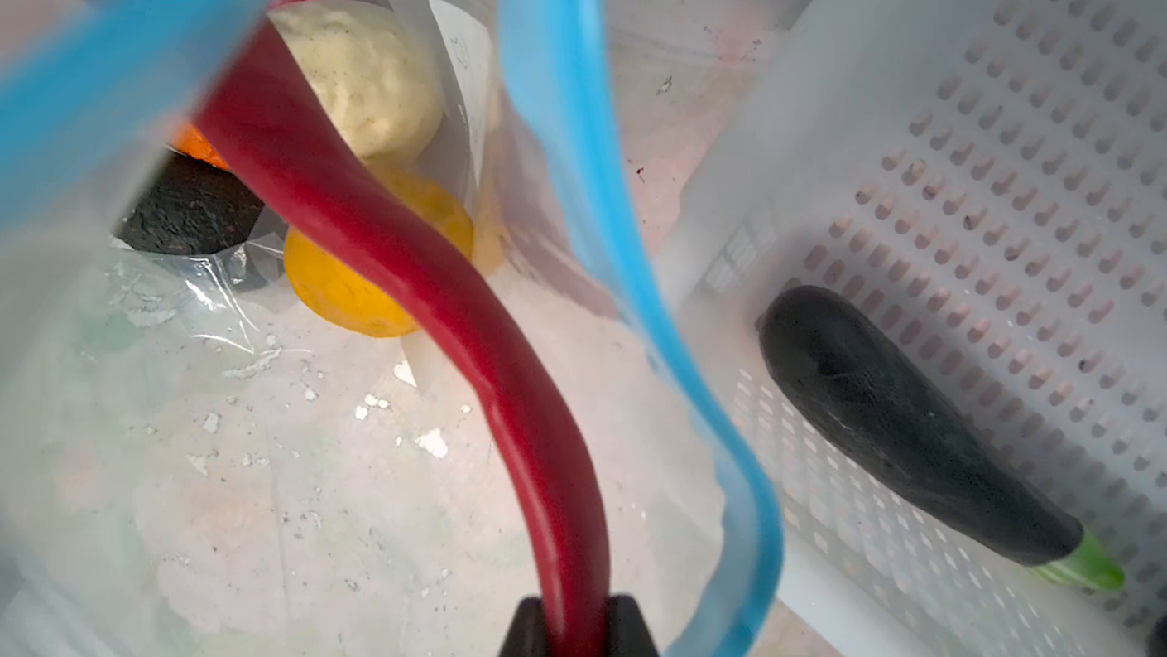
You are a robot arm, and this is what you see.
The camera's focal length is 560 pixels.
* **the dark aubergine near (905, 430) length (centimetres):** 14.6
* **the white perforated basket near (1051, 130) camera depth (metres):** 0.219
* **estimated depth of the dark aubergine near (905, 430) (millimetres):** 201
